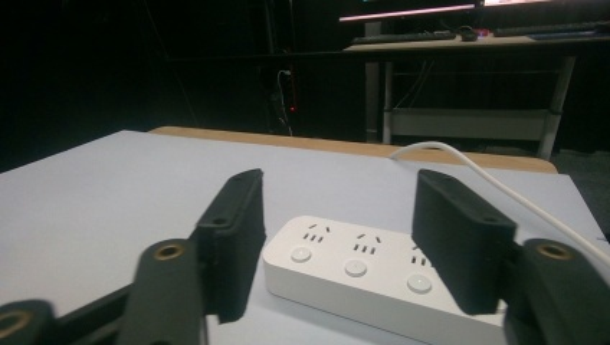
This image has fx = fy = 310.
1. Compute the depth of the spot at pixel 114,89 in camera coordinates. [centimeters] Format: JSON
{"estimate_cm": 135.5}
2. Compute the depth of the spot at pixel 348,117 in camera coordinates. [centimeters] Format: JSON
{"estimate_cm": 223.9}
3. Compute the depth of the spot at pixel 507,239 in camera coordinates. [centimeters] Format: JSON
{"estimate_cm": 6.9}
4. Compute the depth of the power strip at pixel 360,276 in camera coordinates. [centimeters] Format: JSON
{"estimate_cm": 21.1}
